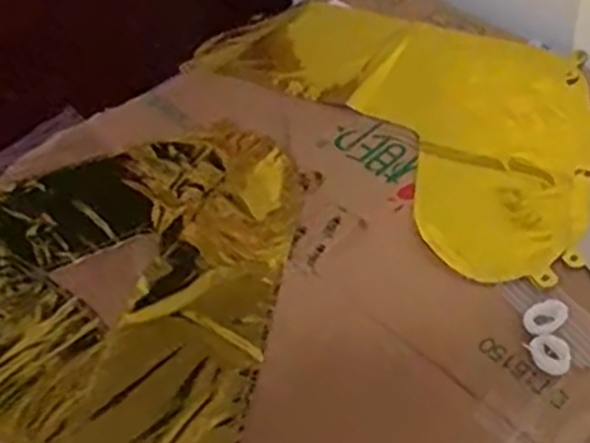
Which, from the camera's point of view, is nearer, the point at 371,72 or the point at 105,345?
the point at 105,345

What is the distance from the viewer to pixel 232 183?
618 mm

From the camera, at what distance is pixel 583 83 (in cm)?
66.9

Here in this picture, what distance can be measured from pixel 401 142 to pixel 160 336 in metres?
0.244

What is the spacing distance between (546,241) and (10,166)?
0.426m

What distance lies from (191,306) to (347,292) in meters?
0.106

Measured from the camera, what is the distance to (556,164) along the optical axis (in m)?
0.599

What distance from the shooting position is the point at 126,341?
1.765 ft

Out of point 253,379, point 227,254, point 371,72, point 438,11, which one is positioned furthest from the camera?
point 438,11

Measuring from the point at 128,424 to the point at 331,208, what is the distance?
207 millimetres

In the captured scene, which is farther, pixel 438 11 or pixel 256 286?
pixel 438 11

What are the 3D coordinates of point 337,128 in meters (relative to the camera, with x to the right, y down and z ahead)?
(0.036, -0.076, 0.647)

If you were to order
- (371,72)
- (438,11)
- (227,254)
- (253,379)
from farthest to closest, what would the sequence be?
(438,11) → (371,72) → (227,254) → (253,379)

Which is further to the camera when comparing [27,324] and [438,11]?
[438,11]

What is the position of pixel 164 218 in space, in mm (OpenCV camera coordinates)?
(-96, -3, 601)

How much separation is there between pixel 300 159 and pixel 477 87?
0.576 ft

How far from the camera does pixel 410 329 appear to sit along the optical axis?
20.29 inches

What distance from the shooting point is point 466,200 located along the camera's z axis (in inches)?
22.81

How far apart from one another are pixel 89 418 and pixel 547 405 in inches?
11.07

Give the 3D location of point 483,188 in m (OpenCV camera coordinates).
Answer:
(0.143, -0.025, 0.586)

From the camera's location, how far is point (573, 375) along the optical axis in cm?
47.5

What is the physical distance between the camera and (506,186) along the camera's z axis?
1.922 ft

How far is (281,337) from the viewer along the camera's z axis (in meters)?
0.518
